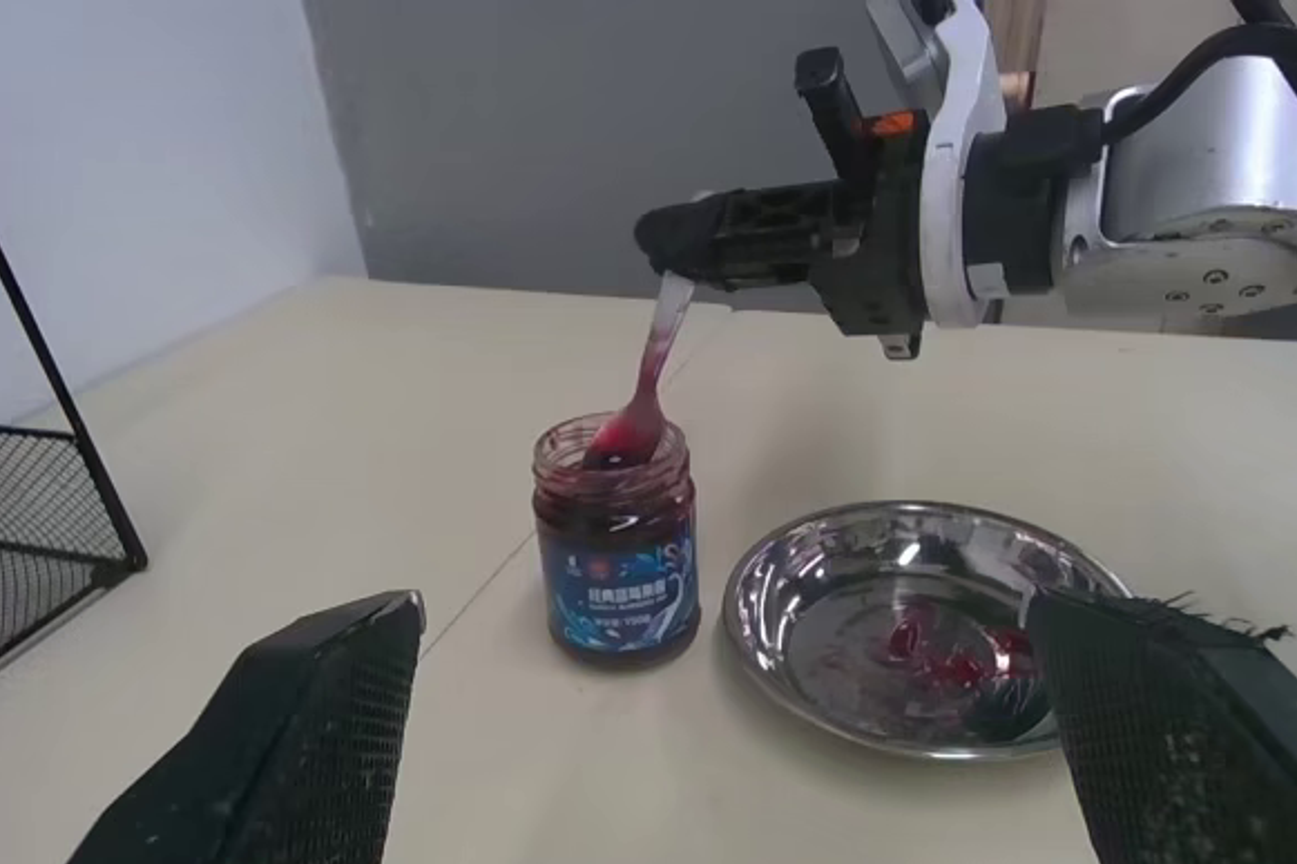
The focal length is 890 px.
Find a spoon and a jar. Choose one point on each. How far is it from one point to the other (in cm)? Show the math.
Spoon: pixel (626, 440), depth ≈ 29.7 cm
Jar: pixel (612, 525), depth ≈ 29.6 cm
Gap across the image ≈ 2.9 cm
Depth gap = 29.7 − 29.6 = 0.1 cm
Distance = √(gap across the image² + depth gap²) = √(2.9² + 0.1²) = 2.9 cm
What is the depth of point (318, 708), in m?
0.071
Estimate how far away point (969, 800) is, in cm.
26.5
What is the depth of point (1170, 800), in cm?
7.4
